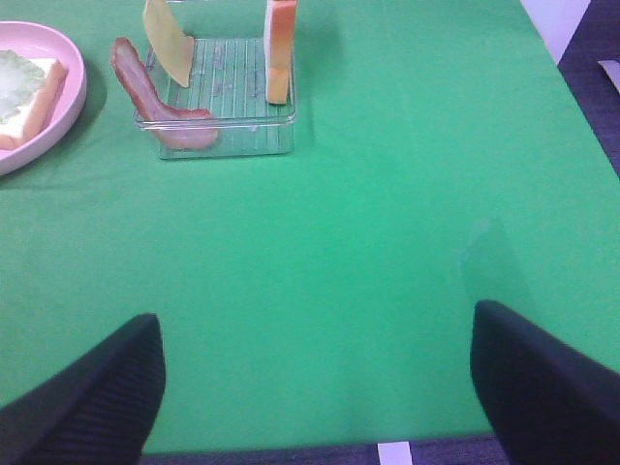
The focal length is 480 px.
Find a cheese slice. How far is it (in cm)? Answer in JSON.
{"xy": [281, 14], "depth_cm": 38.6}
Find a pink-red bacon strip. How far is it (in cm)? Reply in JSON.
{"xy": [130, 70], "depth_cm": 38.9}
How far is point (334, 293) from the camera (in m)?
0.364
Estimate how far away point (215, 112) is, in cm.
46.8
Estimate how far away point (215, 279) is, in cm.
37.0
